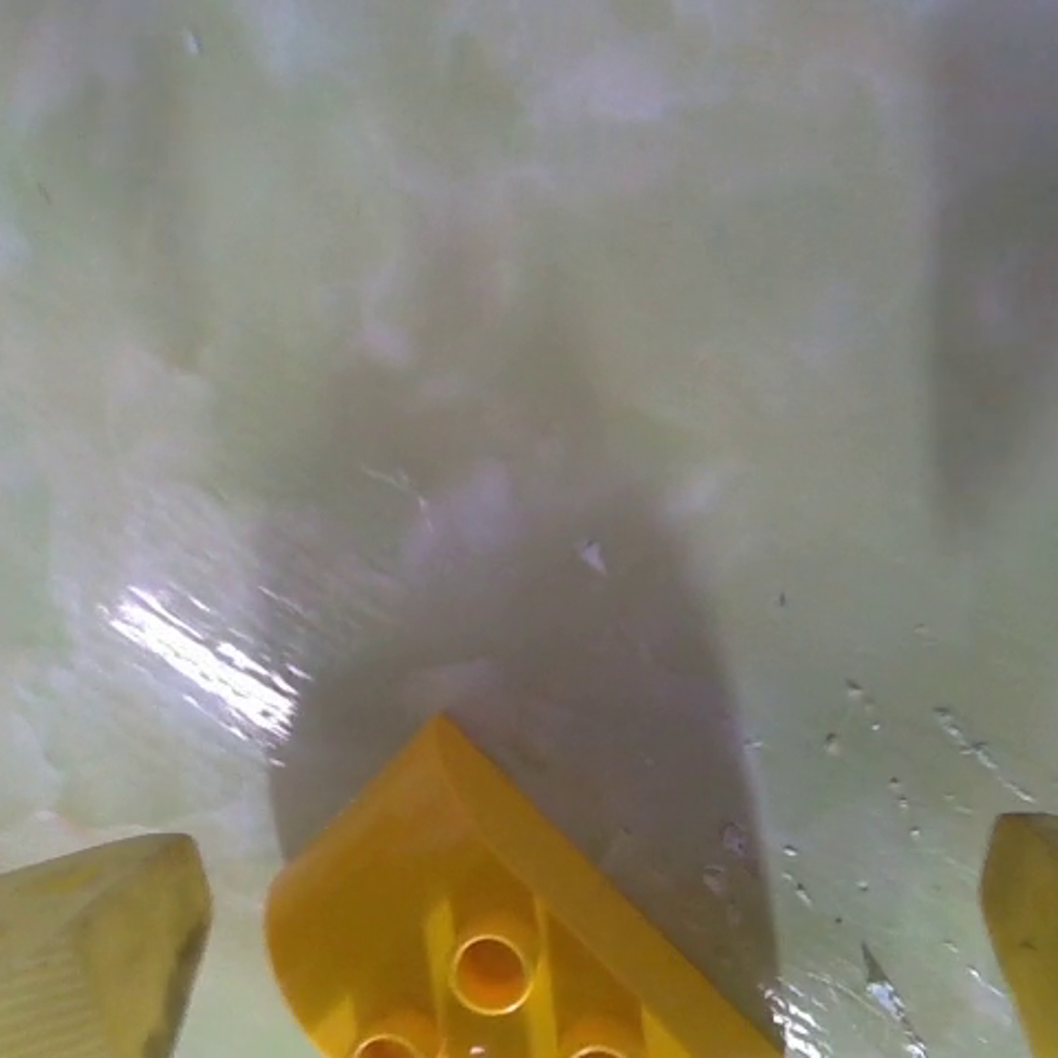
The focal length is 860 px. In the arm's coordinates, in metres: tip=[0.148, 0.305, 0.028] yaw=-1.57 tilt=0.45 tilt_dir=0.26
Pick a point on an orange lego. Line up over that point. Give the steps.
Orange lego: pixel (441, 926)
Where the gripper would land: (610, 812)
Offset right in the picture ≈ -0.017 m
Offset up in the picture ≈ -0.007 m
Picture right, in the arm's axes = (cos(yaw), sin(yaw)) = (cos(-1.57), sin(-1.57)) = (0.001, -1.000)
Picture up, in the arm's axes = (-sin(yaw), cos(yaw)) = (1.000, 0.001)
Move = offset right × picture right + offset up × picture up = -0.017 × (0.001, -1.000) + (-0.007) × (1.000, 0.001) = (-0.007, 0.017) m
New position = tip + move = (0.148, 0.305) + (-0.007, 0.017) = (0.141, 0.322) m
Length of the move = √((-0.007)² + 0.017²) = 0.018 m
Lined up already (within 0.02 m)? 0.018 < 0.02, so yes
